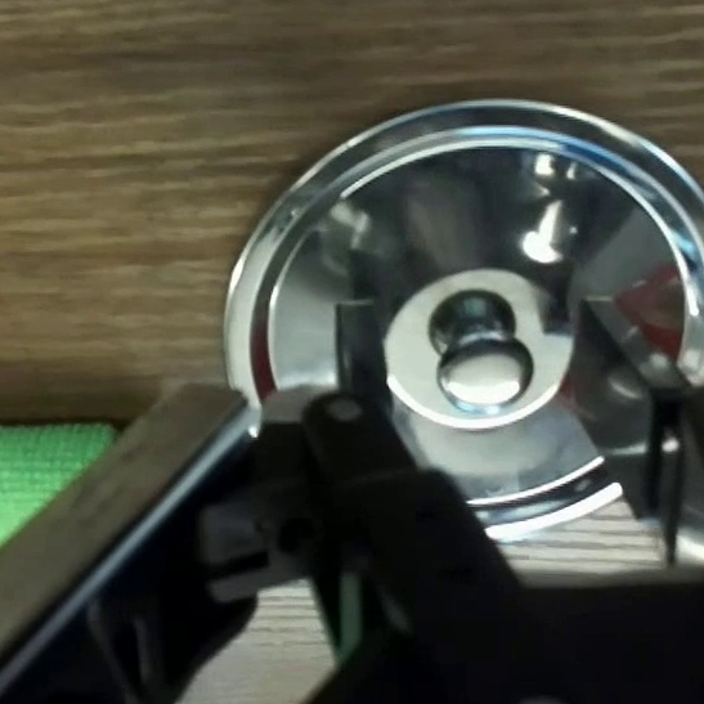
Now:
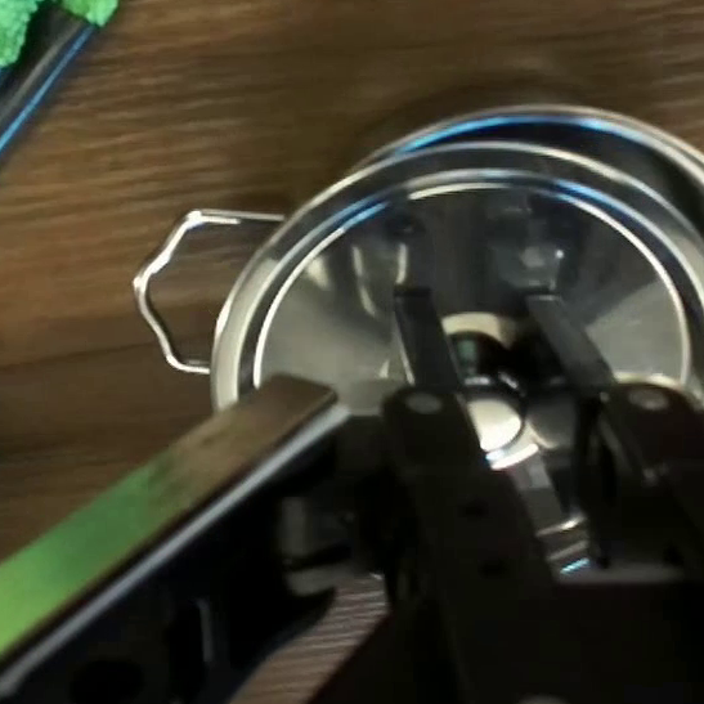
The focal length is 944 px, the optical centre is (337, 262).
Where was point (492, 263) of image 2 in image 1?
moved
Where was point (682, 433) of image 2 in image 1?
on the gripper
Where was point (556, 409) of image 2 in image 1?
on the gripper
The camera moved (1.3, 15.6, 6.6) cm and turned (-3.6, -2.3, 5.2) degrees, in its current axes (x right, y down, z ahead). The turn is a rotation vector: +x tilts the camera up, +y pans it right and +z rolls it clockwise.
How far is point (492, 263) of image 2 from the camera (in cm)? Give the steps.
Same point in image 1: it moved, so can't triangulate
Depth by eye ≈ 16.9 cm
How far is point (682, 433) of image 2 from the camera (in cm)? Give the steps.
Same point in image 1: it moves with the camera, so can't triangulate
Depth by eye ≈ 12.0 cm
